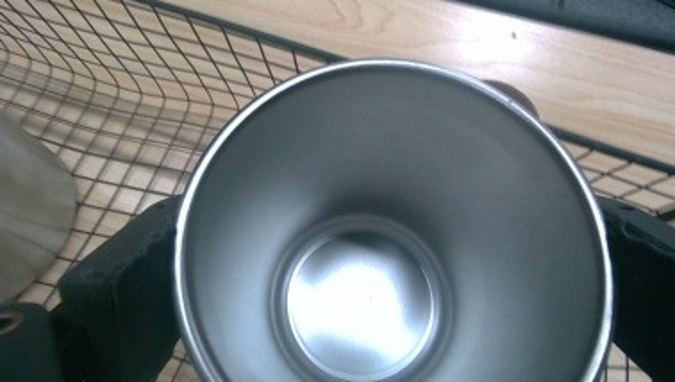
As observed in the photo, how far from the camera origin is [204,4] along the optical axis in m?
0.241

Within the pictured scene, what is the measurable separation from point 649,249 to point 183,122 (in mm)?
199

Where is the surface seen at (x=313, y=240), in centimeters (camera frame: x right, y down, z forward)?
(-0.7, 1.4, 11.4)

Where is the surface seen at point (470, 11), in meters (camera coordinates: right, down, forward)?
(0.086, -0.116, 0.245)

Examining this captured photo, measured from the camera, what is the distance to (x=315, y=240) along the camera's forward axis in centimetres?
11.4

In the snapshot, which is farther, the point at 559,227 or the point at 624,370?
the point at 624,370

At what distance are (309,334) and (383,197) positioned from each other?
0.140 feet

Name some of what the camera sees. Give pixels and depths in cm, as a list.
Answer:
- steel cup [393, 231]: 11.5 cm

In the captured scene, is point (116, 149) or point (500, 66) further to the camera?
point (500, 66)

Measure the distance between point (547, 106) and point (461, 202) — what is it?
15.7cm

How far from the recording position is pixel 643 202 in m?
0.192

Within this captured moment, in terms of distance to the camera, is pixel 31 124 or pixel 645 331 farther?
pixel 31 124

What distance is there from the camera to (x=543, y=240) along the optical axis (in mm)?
83

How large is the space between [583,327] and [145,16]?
0.264 m

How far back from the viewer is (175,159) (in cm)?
19.5

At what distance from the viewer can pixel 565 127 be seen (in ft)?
0.691

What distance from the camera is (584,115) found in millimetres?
214

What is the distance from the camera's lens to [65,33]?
22.6cm
